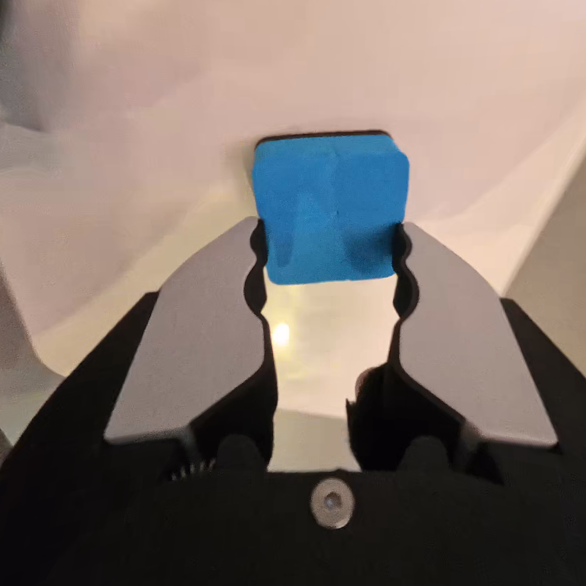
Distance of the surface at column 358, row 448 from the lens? approx. 25.4cm
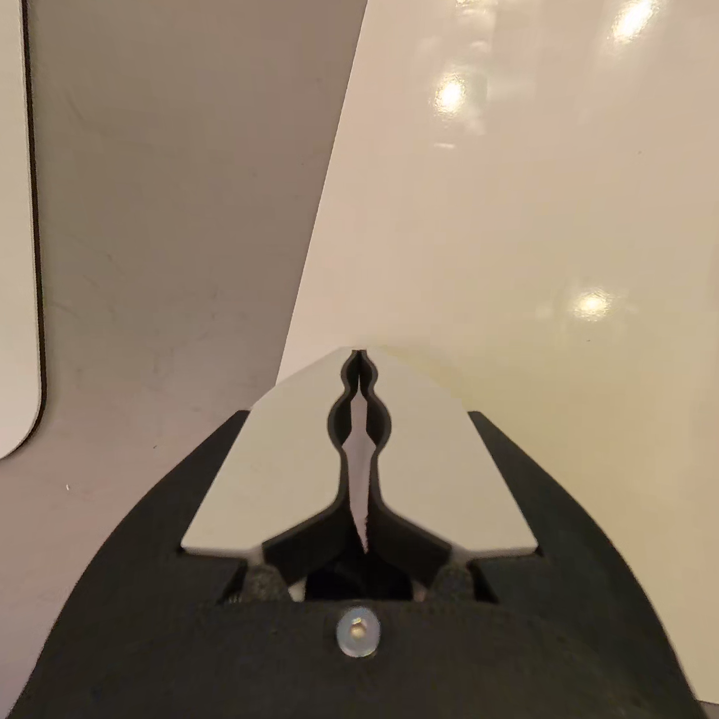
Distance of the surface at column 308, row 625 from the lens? approx. 4.7cm
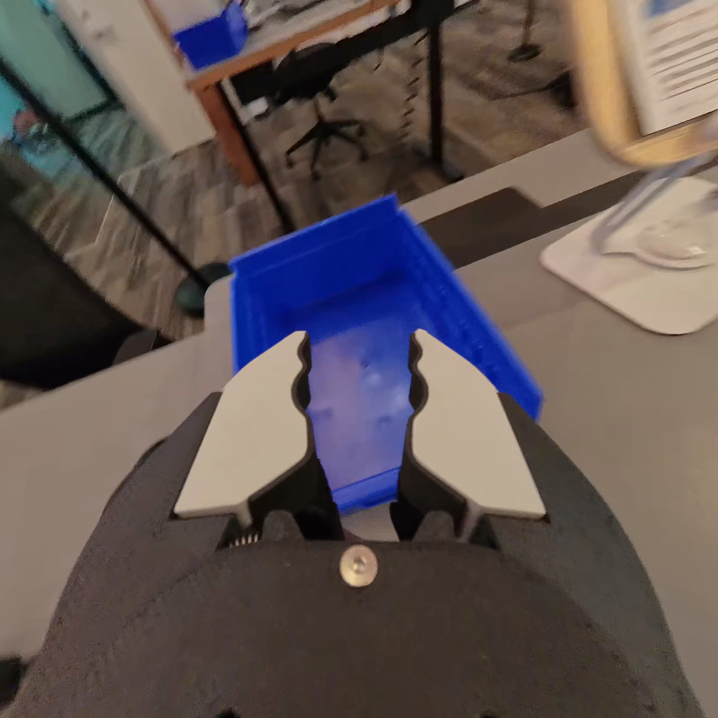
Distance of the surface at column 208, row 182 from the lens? approx. 258.9cm
